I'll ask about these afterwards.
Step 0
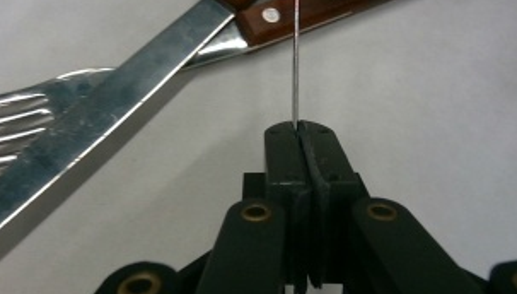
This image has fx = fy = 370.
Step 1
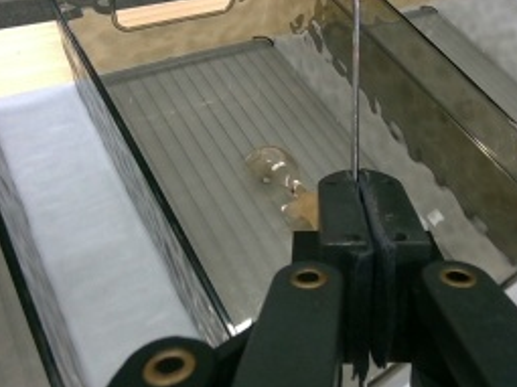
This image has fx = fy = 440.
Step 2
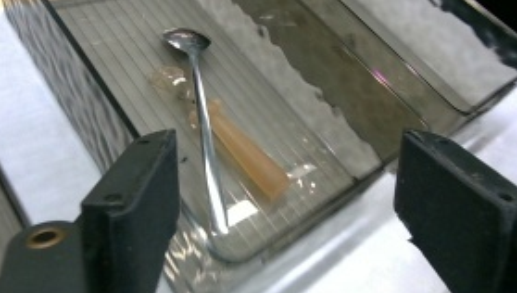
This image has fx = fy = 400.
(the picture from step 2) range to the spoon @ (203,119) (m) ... 0.270
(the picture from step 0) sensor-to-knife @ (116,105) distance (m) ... 0.110
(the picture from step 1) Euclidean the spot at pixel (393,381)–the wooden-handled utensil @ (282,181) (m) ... 0.130
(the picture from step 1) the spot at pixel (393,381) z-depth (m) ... 0.215
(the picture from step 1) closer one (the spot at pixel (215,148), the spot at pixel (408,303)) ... spot at pixel (408,303)
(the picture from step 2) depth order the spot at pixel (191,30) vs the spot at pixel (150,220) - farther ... spot at pixel (191,30)
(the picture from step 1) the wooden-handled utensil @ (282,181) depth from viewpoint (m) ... 0.277
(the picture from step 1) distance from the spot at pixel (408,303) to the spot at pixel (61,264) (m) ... 0.206
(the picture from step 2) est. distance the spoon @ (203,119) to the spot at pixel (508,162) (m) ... 0.278
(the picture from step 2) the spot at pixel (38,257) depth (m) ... 0.062
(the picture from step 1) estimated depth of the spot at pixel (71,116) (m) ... 0.294
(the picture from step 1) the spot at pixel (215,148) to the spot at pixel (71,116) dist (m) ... 0.093
